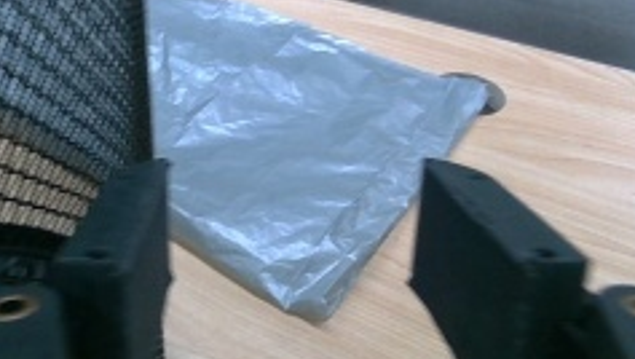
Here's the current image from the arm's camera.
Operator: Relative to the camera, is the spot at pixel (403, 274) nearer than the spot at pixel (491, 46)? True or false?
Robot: True
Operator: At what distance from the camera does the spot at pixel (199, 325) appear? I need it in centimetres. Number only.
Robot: 25.9
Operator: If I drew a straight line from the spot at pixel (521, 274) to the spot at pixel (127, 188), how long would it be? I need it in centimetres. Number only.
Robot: 5.8
